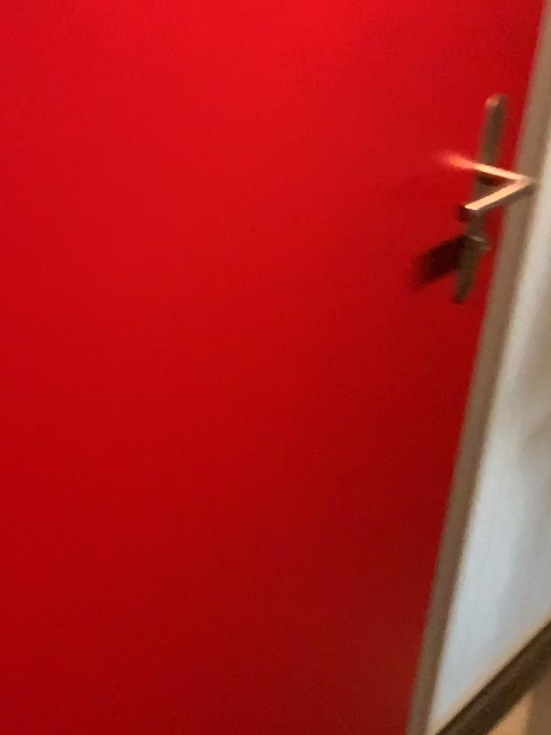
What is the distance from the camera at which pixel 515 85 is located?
1.30 metres

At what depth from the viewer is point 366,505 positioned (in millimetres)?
1401

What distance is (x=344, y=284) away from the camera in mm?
1172

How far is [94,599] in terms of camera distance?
3.34ft

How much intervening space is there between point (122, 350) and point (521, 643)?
148 centimetres

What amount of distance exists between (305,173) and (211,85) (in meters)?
0.17

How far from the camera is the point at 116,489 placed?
3.23 feet

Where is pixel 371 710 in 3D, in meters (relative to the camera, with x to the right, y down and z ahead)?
(0.14, 0.48, 1.66)

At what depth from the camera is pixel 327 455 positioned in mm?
1273

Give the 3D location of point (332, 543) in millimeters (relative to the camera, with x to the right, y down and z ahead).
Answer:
(66, 204, 1365)

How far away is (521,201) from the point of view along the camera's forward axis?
4.74 feet

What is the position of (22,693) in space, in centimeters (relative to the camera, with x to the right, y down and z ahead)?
(-21, 28, 98)

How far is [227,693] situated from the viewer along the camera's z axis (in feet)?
4.22

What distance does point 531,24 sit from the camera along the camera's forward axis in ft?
4.22
